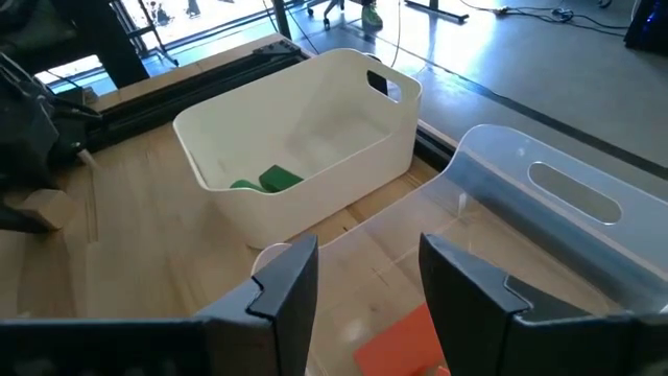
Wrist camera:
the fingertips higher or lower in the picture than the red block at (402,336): higher
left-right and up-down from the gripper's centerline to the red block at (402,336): 26 mm right and 100 mm down
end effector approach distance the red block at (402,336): 64 mm
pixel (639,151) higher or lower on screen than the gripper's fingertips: higher
